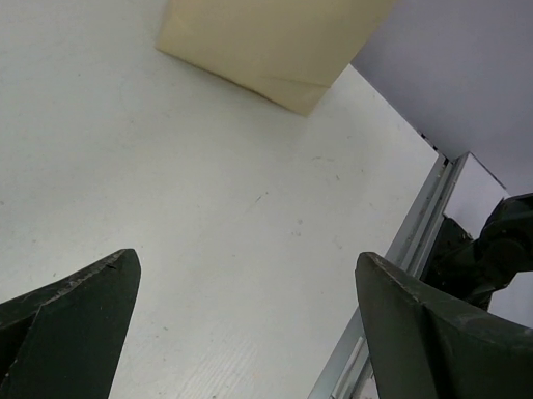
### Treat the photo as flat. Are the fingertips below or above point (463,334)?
above

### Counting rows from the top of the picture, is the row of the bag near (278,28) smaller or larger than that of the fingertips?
smaller

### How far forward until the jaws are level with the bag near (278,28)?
323 mm

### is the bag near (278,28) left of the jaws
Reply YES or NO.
NO

